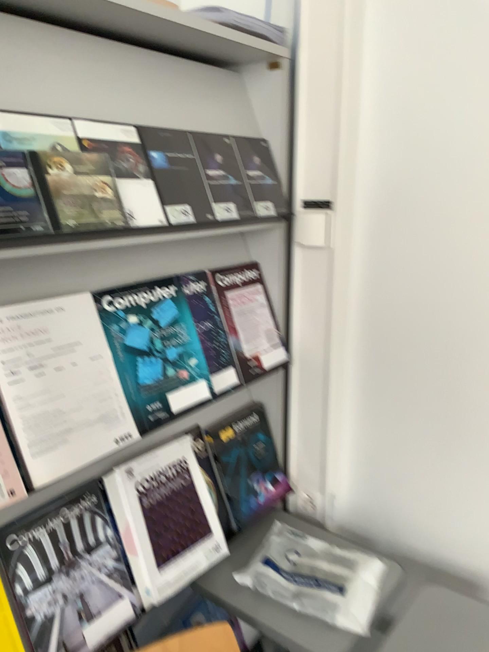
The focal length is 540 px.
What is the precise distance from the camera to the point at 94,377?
92 centimetres

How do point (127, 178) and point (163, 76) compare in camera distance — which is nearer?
point (127, 178)

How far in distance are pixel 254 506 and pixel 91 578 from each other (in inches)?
18.0

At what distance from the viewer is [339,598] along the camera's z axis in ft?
3.63

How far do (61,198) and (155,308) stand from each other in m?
0.33

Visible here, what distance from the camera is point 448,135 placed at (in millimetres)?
1133

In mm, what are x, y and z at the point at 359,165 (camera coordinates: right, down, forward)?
(268, -355, 1253)

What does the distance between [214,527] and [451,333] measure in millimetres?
680

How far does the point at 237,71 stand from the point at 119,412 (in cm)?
82

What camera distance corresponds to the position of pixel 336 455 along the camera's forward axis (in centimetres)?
139

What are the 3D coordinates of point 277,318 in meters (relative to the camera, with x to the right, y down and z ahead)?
(0.09, 0.00, 1.36)

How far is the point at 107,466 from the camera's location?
1.05 meters

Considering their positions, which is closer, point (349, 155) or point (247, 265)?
point (349, 155)

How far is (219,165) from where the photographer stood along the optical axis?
3.63 ft

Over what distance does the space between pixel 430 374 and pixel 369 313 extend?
0.67 feet

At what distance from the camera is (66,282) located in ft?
3.19

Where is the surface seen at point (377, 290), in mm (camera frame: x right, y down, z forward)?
(322, -69, 1305)

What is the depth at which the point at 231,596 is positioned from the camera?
1172 millimetres

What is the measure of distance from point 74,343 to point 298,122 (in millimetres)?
807

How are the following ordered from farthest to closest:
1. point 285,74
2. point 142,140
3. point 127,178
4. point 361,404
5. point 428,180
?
1. point 361,404
2. point 285,74
3. point 428,180
4. point 142,140
5. point 127,178

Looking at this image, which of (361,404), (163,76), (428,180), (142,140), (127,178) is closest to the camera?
(127,178)

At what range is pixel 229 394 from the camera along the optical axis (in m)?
1.19
